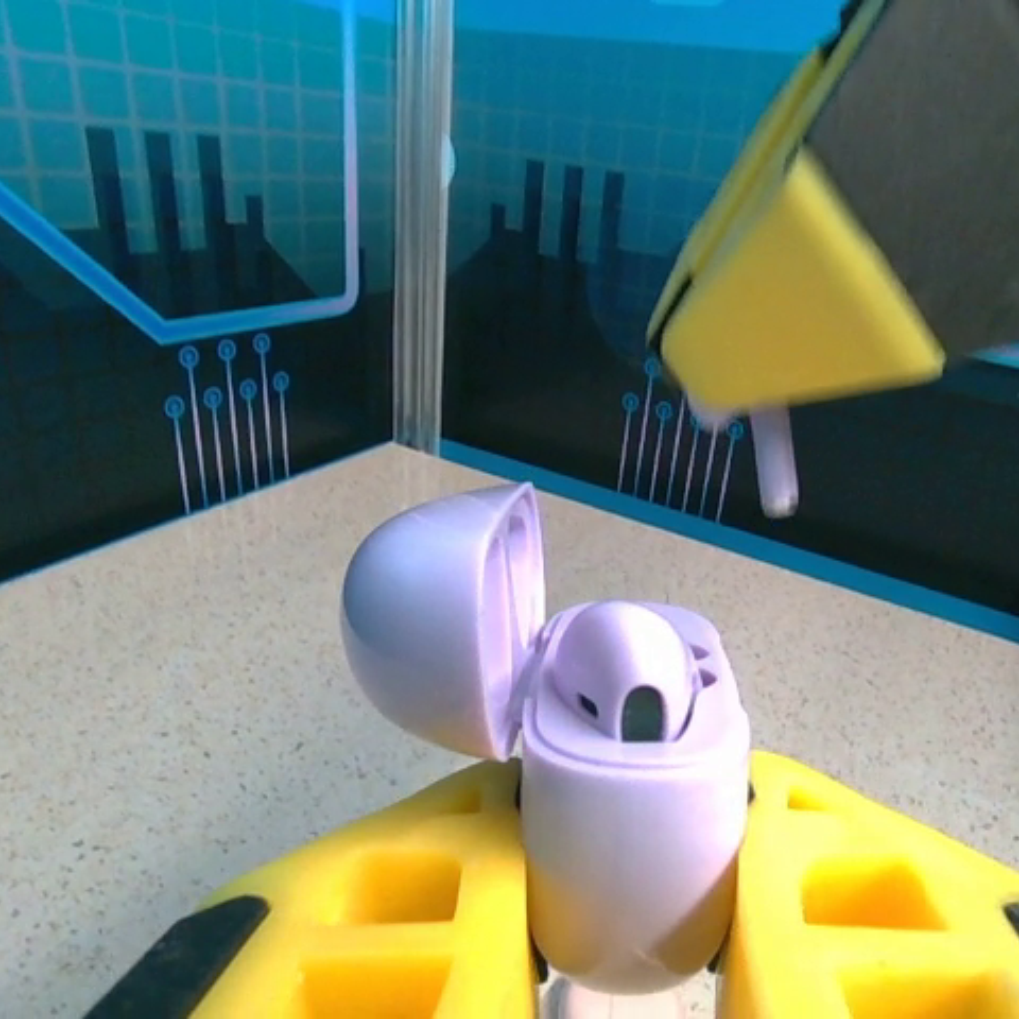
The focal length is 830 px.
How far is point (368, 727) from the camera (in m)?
0.478
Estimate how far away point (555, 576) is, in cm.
66.7
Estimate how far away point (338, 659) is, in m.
0.535
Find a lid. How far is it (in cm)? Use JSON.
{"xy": [442, 593], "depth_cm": 6.7}
